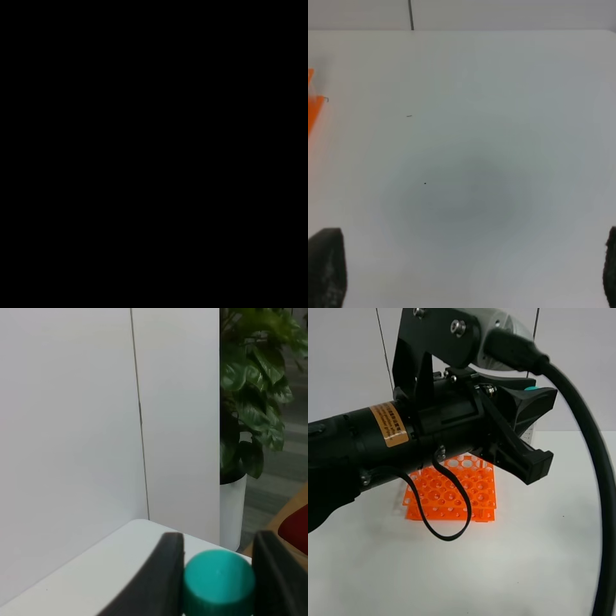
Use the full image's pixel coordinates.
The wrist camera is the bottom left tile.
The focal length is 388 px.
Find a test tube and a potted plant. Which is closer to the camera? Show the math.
Test tube: pixel (216, 583), depth: about 10.7 cm
Potted plant: pixel (256, 404), depth: about 143.8 cm
Compare the depths: 10.7 < 143.8
Answer: test tube
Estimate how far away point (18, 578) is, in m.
0.598
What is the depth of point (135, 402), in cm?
75.6
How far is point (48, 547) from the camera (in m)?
0.636
